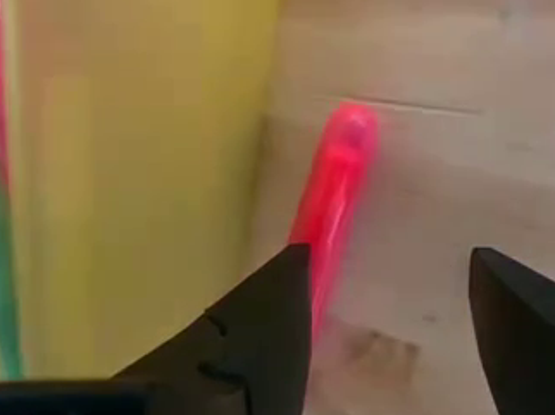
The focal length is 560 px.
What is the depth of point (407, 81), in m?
0.103
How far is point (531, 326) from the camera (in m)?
0.078
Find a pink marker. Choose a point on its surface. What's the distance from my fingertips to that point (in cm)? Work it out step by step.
Where the fingertips would meet: pixel (396, 269), depth: about 11.0 cm
Pink marker: pixel (345, 150), depth: about 10.8 cm
Forward = object depth - fingertip depth = 10.8 - 11.0 = -0.2 cm
Right of the fingertips: about -1.0 cm
Down from the fingertips: about -2.3 cm
Total distance = sqrt(forward^2 + right^2 + down^2) = sqrt((-0.2)^2 + (-1.0)^2 + (-2.3)^2) = 2.5 cm
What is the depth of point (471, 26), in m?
0.096
